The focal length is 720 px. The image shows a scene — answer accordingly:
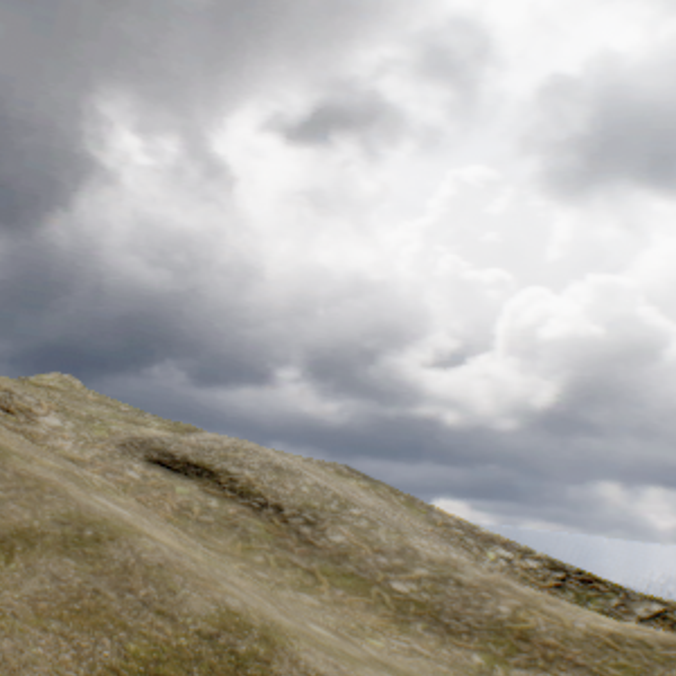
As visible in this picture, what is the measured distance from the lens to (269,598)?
50.6 ft

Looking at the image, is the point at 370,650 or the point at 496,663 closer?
the point at 370,650

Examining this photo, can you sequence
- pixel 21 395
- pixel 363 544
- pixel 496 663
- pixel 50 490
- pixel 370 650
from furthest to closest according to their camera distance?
pixel 21 395 > pixel 363 544 > pixel 496 663 > pixel 370 650 > pixel 50 490

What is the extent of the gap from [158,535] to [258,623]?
376 cm

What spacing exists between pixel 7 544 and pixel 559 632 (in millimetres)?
21569

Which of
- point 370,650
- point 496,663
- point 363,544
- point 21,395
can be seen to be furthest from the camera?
point 21,395

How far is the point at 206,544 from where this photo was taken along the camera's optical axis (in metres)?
27.0

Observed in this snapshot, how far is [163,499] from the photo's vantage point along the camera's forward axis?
101 feet

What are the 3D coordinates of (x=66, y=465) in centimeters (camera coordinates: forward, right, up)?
(1660, -648, -298)

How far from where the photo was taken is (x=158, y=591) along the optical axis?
432 inches

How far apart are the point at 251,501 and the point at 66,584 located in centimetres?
2345

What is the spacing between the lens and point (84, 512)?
12.5m

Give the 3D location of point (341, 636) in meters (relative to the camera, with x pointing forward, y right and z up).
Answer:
(17.51, -0.20, -6.51)

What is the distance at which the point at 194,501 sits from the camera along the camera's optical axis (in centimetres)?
3164

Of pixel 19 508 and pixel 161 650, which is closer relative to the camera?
pixel 161 650

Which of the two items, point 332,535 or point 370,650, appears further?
point 332,535

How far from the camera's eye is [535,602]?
99.3ft

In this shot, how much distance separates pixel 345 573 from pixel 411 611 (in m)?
2.76

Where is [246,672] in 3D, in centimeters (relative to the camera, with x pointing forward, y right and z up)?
(993, -131, -423)

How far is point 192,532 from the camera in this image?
92.4 ft

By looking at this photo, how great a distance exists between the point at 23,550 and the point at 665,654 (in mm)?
22911

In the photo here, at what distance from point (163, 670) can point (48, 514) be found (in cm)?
381

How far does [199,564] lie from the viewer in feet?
44.4
